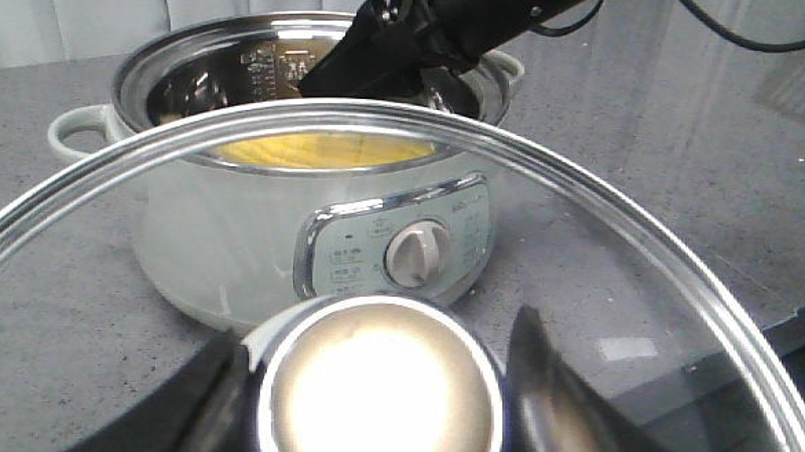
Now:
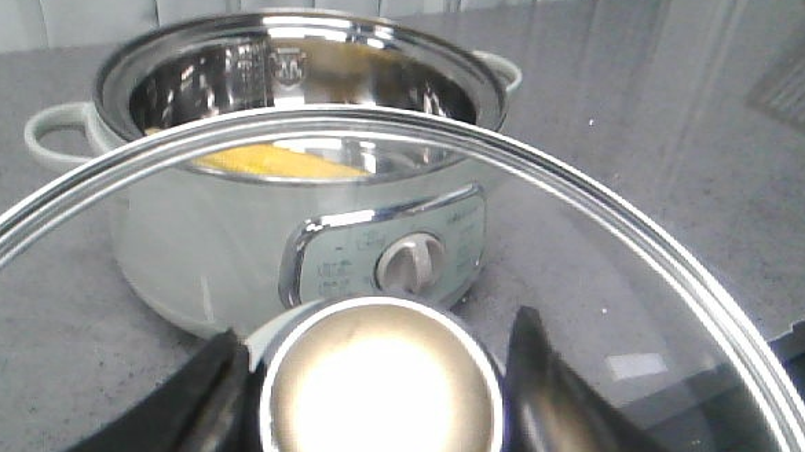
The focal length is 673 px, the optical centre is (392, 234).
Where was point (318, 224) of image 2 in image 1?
[328, 213]
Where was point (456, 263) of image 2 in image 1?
[462, 250]
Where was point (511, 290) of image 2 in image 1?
[518, 280]
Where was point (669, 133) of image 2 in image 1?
[674, 127]
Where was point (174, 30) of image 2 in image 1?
[186, 34]
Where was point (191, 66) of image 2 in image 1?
[205, 70]
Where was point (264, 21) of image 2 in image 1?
[273, 24]
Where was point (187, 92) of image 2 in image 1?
[202, 96]
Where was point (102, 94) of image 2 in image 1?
[120, 95]
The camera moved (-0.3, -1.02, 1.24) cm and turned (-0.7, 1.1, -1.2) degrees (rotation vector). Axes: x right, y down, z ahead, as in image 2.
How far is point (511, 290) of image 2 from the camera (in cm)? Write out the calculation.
Same point in image 1: (518, 280)
Lens distortion: small
Corrected for the turn = (518, 280) rotated by (0.7, -1.1, 1.2) degrees = (504, 274)
Shift in y = 274 - 290 = -16 px
Pixels from centre = 274 - 234 = 40 px
Depth = (focal length * move down - pixels from centre * move ahead) / shift = (673 * (-1.02) - 40 * 1.24) / (-16) = (-686.46 - 49.6) / (-16) = -736.06 / (-16) = 46.0 cm
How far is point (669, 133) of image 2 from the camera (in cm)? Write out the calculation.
Same point in image 1: (674, 127)
Lens distortion: small
Corrected for the turn = (674, 127) rotated by (0.7, -1.1, 1.2) degrees = (662, 125)
Shift in y = 125 - 133 = -8 px, too small to triangulate
Depth by eye: about 67.9 cm
